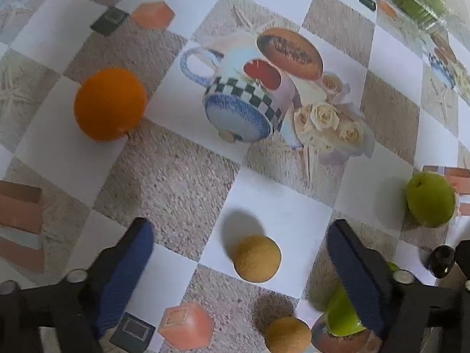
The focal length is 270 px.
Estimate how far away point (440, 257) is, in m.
0.155
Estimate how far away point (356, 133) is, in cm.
18.2
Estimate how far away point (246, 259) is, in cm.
12.5
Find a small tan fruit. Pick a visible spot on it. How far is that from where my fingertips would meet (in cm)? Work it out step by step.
Where the fingertips would meet: at (238, 217), depth ≈ 13.1 cm
Small tan fruit: at (257, 258), depth ≈ 12.5 cm
Forward = object depth - fingertip depth = 12.5 - 13.1 = -0.6 cm
Right of the fingertips ≈ 0.9 cm
Down from the fingertips ≈ 2.0 cm
Straight-line distance = √(forward² + right² + down²) = √((-0.6)² + 0.9² + 2.0²) = 2.3 cm
